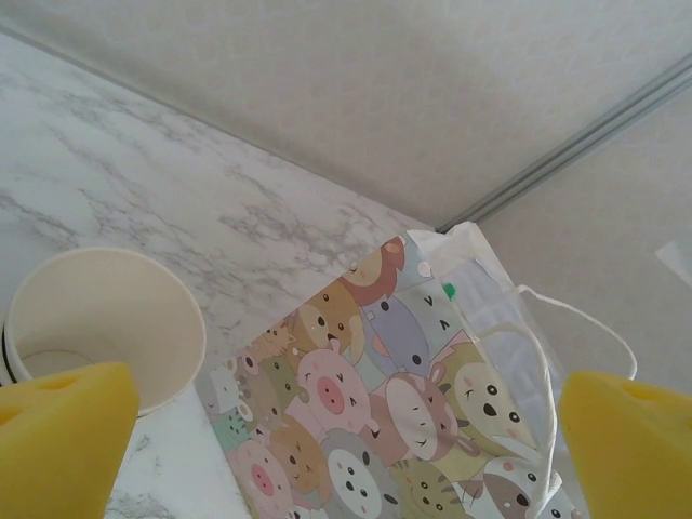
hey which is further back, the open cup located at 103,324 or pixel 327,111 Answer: Pixel 327,111
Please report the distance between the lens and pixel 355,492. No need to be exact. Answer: 30 cm
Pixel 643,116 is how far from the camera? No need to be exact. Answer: 77 cm
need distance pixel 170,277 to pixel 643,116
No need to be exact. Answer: 89 cm
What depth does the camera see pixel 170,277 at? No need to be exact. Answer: 23 cm
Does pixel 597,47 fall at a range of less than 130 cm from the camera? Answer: Yes
